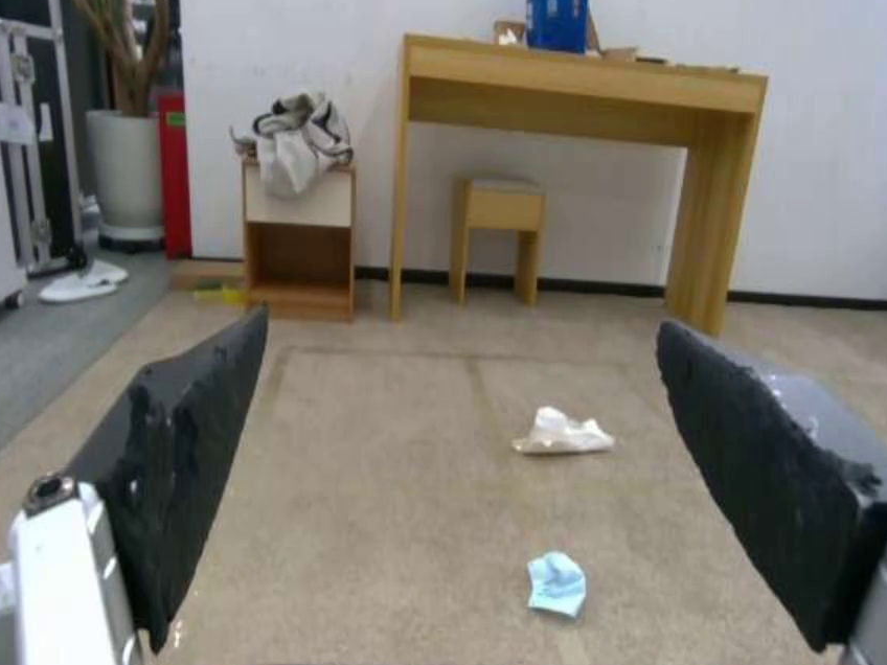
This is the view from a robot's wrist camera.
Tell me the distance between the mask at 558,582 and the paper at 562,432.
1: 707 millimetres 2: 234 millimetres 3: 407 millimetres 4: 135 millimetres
3
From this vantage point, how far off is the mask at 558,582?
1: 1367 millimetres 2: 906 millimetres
2
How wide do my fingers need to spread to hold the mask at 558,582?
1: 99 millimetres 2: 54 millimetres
1
